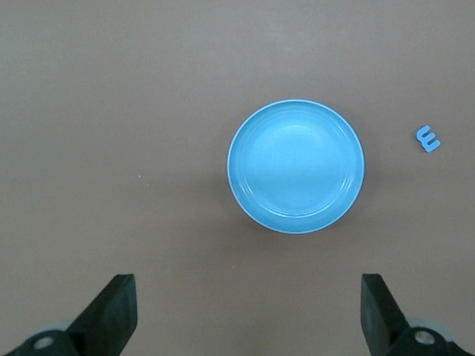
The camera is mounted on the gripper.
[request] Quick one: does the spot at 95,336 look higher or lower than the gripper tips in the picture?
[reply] In the picture, the spot at 95,336 appears lower than the gripper tips.
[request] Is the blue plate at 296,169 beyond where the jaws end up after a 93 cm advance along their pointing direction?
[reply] no
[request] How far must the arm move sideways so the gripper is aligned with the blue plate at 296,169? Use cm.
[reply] Approximately 4.2 cm to the right.
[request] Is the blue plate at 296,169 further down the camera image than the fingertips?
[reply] No.
